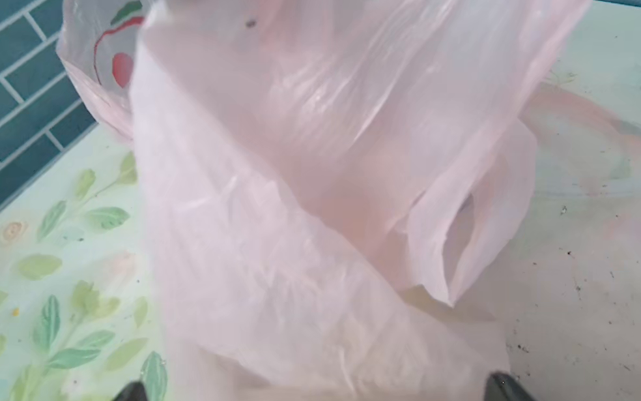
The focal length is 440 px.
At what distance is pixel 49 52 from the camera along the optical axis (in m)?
0.51

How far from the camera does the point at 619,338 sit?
31.2 cm

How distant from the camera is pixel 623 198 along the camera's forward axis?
36.5cm

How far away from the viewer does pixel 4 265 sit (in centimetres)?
44.6

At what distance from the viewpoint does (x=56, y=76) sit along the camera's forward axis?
531 mm

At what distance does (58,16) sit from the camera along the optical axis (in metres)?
0.51

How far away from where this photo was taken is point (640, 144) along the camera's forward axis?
0.39 m

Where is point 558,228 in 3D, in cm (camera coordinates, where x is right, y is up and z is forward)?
(19.0, -1.9, 36.1)

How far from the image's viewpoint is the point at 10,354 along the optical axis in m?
0.39

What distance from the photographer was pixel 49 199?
0.49 m
